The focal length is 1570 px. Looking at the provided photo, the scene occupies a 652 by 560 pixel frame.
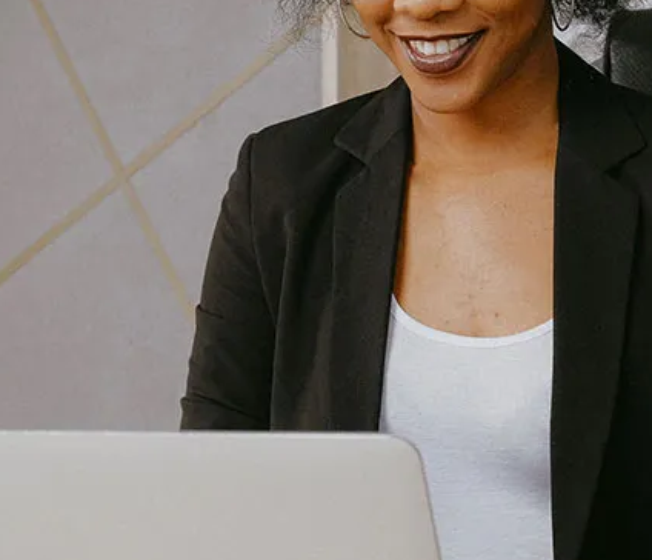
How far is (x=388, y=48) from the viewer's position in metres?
1.35

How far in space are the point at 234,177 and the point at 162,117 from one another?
3.21 ft

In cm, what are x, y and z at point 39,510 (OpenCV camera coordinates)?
(-13, 10, 73)

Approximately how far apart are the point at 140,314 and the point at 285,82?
1.45 feet

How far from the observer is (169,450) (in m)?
0.72

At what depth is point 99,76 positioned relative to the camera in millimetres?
2509

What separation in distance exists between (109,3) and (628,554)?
1.47 m

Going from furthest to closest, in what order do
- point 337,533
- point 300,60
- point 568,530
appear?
point 300,60 → point 568,530 → point 337,533

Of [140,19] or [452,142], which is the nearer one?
[452,142]

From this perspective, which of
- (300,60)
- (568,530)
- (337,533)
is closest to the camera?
(337,533)

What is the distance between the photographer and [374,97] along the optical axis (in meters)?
1.54

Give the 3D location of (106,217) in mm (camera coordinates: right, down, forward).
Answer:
(-350, -100, 2526)

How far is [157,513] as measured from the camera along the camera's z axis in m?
0.72

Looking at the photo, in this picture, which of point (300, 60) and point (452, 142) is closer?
point (452, 142)

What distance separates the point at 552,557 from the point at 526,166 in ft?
1.14

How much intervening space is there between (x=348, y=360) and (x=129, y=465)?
0.65m

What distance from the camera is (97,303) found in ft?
8.36

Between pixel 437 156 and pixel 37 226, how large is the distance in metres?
1.26

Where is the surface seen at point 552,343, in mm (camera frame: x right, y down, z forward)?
(192, 54, 1326)

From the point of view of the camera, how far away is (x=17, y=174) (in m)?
2.58

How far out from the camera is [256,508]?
0.72 meters

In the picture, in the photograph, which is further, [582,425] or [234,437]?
[582,425]

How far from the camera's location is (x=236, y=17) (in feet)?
7.98
